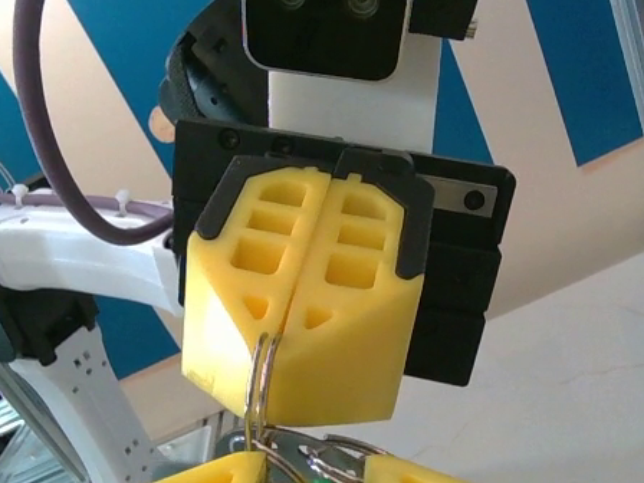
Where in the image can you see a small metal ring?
(335,456)

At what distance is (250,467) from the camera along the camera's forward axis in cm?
8.0

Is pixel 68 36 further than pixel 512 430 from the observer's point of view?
Yes

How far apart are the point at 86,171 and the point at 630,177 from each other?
769 millimetres

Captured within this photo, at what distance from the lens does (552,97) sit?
0.79m

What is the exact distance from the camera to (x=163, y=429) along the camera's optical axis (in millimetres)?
904

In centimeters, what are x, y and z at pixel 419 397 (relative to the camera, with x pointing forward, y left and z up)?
(72.2, -12.5, -20.2)

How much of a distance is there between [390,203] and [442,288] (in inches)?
1.68

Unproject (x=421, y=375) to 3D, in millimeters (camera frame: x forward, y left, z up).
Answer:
(174, -31, -42)

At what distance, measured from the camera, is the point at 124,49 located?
727mm

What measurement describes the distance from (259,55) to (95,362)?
39.5 centimetres

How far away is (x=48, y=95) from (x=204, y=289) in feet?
2.42

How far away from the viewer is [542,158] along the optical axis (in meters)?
0.81

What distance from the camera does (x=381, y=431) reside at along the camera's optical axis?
0.69m

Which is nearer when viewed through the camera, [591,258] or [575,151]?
[575,151]

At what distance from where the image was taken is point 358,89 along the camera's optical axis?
0.16 metres

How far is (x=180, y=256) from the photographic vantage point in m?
0.18

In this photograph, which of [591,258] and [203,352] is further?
[591,258]
